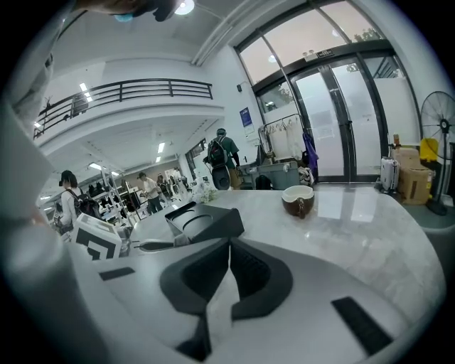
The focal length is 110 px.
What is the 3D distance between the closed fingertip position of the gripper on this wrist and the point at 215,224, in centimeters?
12.9

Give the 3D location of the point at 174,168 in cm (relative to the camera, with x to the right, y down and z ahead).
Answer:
(-270.8, -81.3, 489.4)

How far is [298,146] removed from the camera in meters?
1.740

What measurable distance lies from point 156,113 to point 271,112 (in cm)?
262.1

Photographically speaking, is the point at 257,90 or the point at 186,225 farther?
the point at 257,90

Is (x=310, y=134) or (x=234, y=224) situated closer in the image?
(x=234, y=224)

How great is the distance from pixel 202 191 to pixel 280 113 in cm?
259.6

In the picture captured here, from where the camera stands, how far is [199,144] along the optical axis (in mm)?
4608

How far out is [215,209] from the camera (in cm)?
31.9

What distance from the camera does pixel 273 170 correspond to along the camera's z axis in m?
2.044

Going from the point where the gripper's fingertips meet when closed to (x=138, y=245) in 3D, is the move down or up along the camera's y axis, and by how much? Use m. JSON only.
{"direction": "down", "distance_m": 0.058}

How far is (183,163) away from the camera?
5045 millimetres

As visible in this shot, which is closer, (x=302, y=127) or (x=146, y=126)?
(x=302, y=127)

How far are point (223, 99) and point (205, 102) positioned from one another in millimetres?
629

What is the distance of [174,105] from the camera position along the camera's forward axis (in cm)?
201.1

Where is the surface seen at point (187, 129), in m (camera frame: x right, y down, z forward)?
(-1.633, -2.112, 3.708)

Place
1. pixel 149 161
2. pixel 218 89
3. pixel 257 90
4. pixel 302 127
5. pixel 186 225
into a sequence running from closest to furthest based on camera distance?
pixel 186 225
pixel 302 127
pixel 257 90
pixel 218 89
pixel 149 161

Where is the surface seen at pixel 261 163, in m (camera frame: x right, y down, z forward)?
(0.723, -0.482, 2.404)

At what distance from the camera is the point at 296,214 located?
0.276m

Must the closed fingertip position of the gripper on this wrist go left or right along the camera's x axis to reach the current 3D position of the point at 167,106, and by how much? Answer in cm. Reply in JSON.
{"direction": "left", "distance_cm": 139.9}

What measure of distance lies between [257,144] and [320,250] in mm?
2626

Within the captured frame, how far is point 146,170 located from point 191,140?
2614mm

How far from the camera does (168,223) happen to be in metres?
0.345

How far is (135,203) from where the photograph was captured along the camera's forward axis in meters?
2.237

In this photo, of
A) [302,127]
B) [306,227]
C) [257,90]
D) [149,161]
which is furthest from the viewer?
[149,161]

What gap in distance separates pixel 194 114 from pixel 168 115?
64.1 centimetres

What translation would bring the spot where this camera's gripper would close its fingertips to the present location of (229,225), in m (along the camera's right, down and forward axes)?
(0.007, 0.048, 0.149)
